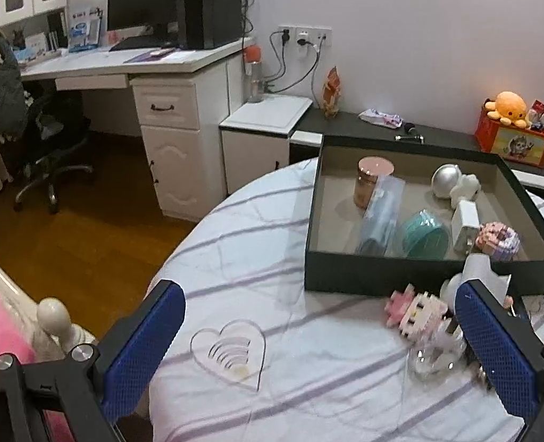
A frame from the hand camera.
Which is closest to the camera between the office chair at (43, 152) and the spot at (353, 312)? Between the office chair at (43, 152) and the spot at (353, 312), the one closer to the camera is the spot at (353, 312).
In this photo, does the teal roll at (425, 240) lie less than 70 cm from the point the shot was taken from? yep
depth of the striped cloth at (325, 413)
A rough figure will do. In camera coordinates, the striped cloth at (325, 413) has a depth of 22 cm.
dist the teal roll at (425, 240) to the spot at (330, 291)? A rough figure will do. Measured in 3D, the distance from the teal roll at (425, 240) to the spot at (330, 291) is 10 cm.
whether the spot at (522, 39) is farther from the viewer than the dark open box at (426, 277) yep
depth of the spot at (521, 69)
A rough figure will do. The distance from the camera to the spot at (521, 69) is 102 cm.
